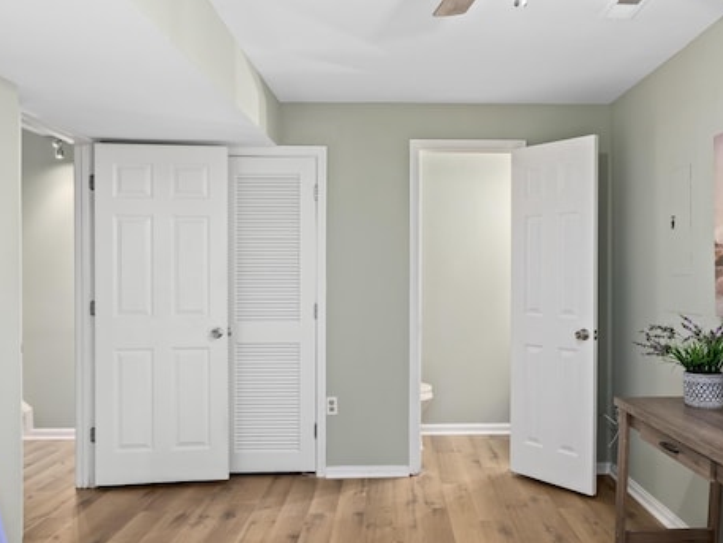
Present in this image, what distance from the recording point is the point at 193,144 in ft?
14.0

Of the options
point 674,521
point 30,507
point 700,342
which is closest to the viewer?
point 700,342

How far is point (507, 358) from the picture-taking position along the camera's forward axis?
5468mm

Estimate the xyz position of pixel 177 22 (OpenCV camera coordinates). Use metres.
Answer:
(-0.63, -0.86, 2.41)

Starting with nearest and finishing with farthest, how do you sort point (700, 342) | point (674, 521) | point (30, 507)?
1. point (700, 342)
2. point (674, 521)
3. point (30, 507)

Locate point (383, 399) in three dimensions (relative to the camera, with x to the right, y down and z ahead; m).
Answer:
(0.15, 0.83, 4.35)

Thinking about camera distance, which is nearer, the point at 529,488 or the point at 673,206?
the point at 673,206

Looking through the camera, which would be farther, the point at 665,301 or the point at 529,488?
the point at 529,488

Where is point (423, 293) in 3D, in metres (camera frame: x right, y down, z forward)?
(0.51, 0.18, 5.52)

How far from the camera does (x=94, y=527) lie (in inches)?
139

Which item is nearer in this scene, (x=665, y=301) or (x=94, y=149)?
(x=665, y=301)

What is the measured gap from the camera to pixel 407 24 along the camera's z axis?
2.99 metres

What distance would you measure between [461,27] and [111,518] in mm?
3055

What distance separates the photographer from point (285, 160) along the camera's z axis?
4375 mm

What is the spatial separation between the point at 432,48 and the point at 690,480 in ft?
7.97

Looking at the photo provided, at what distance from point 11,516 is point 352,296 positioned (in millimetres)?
2185

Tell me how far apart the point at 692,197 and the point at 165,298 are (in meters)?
3.01

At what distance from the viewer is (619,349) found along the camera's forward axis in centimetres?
414

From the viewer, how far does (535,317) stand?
4119mm

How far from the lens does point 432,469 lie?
447 centimetres

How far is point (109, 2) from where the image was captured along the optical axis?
2.01 m

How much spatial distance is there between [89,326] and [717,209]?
11.6 ft

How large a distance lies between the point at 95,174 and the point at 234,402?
1.63 meters
